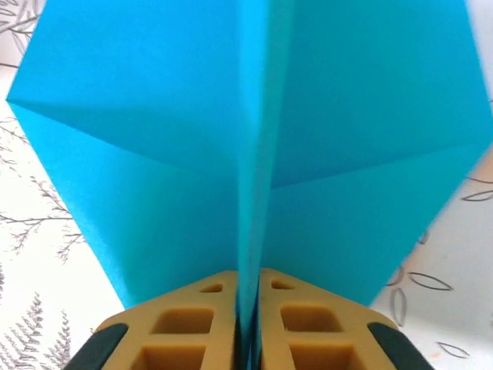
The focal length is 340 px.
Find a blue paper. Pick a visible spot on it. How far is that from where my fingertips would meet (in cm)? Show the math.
Where the fingertips would meet: pixel (246, 286), depth ≈ 9.4 cm
Blue paper: pixel (248, 115), depth ≈ 8.8 cm
Forward = object depth - fingertip depth = 8.8 - 9.4 = -0.6 cm
Right of the fingertips ≈ 0.0 cm
Down from the fingertips ≈ -4.7 cm
Distance = √(forward² + right² + down²) = √((-0.6)² + 0.0² + (-4.7)²) = 4.7 cm
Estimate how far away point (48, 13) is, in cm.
9.8
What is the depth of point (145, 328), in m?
0.063
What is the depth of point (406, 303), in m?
0.090
